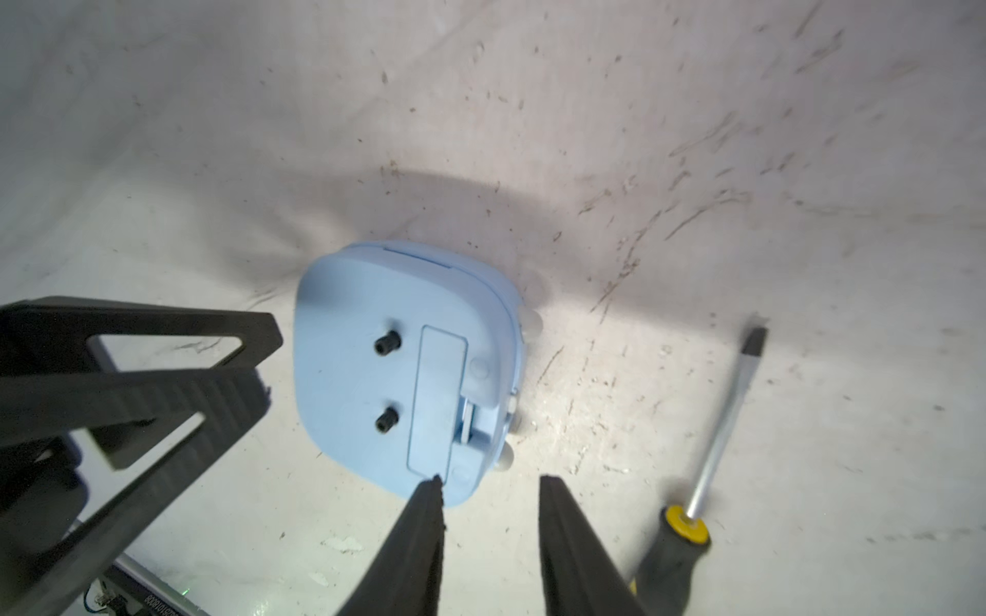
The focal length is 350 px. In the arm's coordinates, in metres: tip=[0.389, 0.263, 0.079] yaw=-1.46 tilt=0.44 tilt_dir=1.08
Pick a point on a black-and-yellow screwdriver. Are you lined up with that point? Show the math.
Black-and-yellow screwdriver: at (662, 580)
Spot straight below the gripper: (539, 395)
Gap right in the picture ~ 0.053 m
Gap up in the picture ~ -0.056 m
Picture right, in the arm's axes = (cos(yaw), sin(yaw)) = (cos(-1.46), sin(-1.46)) = (0.111, -0.994)
Picture up, in the arm's axes = (-sin(yaw), cos(yaw)) = (0.994, 0.111)
Move = gap right * picture right + gap up * picture up = 0.053 * (0.111, -0.994) + (-0.056) * (0.994, 0.111) = (-0.050, -0.059) m
Goal = tip + move = (0.389, 0.263) + (-0.050, -0.059) = (0.339, 0.204) m
Distance to move = sqrt((-0.050)**2 + (-0.059)**2) = 0.077 m
Lined up (within 0.02 m)? 0.077 >= 0.02, so no
